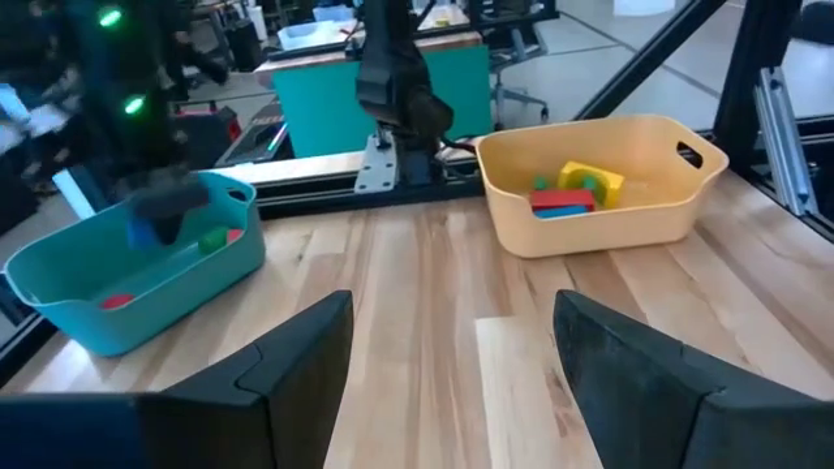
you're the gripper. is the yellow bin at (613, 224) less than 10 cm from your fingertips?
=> nope
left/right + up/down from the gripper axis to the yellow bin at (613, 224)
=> right 16.0 cm, then down 6.0 cm
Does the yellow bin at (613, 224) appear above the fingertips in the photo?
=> yep
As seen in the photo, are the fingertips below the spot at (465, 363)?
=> nope
